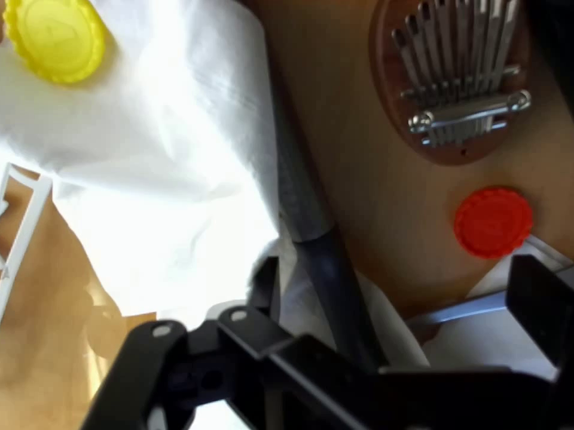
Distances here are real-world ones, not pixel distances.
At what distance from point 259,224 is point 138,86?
6.1 centimetres

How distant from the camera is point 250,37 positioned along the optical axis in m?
0.130

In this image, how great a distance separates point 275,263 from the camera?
14.9 cm

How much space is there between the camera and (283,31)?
160mm

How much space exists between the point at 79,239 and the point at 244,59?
10.0cm

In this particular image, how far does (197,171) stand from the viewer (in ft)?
0.482

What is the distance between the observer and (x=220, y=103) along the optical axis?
0.430 feet

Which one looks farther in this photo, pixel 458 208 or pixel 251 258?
pixel 458 208

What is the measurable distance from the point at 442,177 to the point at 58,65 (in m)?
0.146

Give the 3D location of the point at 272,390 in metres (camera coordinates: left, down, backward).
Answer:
(0.003, 0.038, -0.094)

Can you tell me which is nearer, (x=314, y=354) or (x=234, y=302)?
(x=314, y=354)

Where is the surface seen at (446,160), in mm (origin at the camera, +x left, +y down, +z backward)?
(-59, -20, -158)

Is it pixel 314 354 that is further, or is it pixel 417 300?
pixel 417 300

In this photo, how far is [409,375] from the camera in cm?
9.2

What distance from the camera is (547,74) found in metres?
0.160

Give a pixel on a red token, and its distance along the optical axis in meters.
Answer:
(492, 223), 0.180 meters

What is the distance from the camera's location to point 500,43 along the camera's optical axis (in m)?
0.139

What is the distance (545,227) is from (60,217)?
0.208 m

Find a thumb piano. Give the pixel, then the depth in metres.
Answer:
[455,89], 0.146 metres
